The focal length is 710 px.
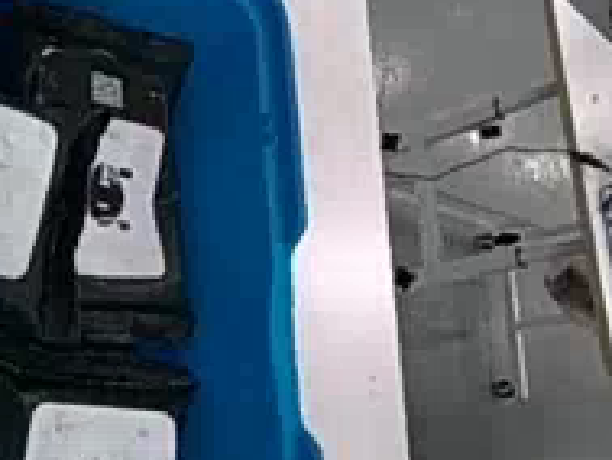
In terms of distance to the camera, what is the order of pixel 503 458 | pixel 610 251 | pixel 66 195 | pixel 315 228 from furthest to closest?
pixel 503 458
pixel 610 251
pixel 315 228
pixel 66 195

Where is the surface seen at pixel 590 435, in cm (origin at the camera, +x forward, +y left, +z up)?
(272.3, -105.7, -77.1)

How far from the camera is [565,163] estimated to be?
315.0cm

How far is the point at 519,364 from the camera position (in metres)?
2.195

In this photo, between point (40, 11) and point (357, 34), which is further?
point (357, 34)

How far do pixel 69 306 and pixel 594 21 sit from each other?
407.0cm

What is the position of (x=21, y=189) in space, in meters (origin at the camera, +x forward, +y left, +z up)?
(0.242, 0.101, 0.014)

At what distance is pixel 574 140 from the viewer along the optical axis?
41.23 inches

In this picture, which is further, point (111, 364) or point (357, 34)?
point (357, 34)

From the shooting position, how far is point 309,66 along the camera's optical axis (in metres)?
0.460

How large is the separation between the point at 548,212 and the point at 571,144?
195.6 cm

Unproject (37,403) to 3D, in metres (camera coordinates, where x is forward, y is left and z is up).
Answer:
(0.234, 0.092, -0.060)

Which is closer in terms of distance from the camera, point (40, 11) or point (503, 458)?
point (40, 11)

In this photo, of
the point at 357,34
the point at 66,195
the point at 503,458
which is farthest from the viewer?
the point at 503,458

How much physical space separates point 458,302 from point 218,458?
6.217 feet

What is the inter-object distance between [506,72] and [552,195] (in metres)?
0.545

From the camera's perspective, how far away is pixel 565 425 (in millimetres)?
2560

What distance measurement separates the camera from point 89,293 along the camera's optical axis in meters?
0.259

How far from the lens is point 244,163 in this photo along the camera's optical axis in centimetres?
30.7

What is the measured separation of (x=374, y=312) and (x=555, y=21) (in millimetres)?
821

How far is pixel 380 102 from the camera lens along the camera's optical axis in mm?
2047

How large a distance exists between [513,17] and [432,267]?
2.052 metres

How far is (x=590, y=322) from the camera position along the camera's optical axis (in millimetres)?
1440
